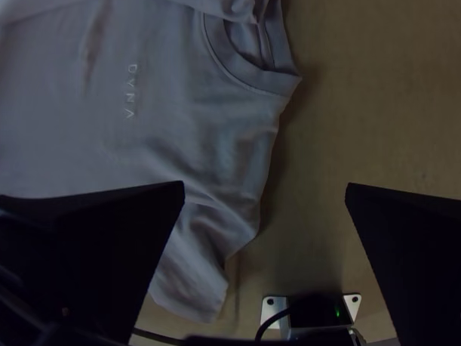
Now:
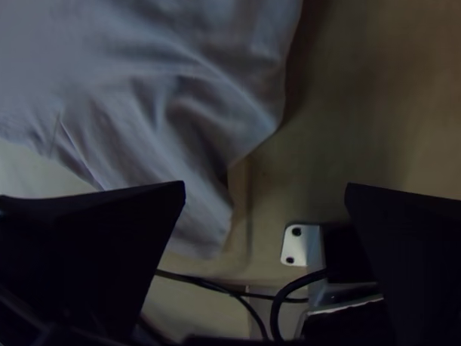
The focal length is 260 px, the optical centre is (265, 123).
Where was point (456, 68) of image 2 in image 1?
hidden
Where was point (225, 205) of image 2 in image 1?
[223, 282]
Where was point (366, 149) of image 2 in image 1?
[311, 246]
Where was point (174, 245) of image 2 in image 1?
[182, 310]
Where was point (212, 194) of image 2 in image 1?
[214, 275]
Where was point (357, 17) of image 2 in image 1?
[300, 172]
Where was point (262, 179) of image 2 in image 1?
[246, 266]
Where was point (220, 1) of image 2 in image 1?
[225, 167]
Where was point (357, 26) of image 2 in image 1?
[300, 177]
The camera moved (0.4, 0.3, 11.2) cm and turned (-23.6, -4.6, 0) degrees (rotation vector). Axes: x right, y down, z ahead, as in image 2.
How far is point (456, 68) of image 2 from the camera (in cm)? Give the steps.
Match in image 1: hidden, so can't triangulate
Depth by eye ≈ 12.9 cm
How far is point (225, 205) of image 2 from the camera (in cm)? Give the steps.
Match in image 1: (223, 282)
Lens distortion: too large to triangulate
Depth by eye ≈ 17.0 cm
